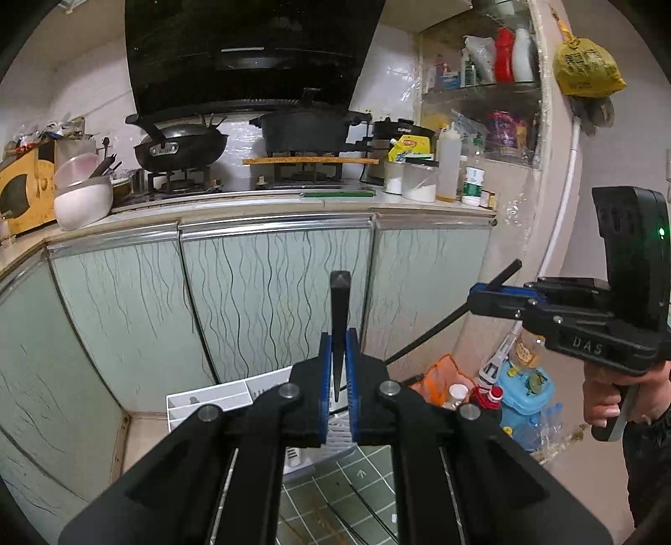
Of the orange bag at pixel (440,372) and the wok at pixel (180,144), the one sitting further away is the orange bag.
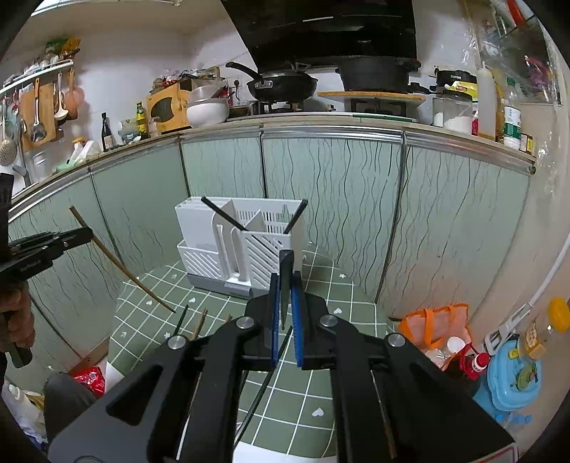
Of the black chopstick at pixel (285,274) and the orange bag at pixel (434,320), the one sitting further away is the orange bag.
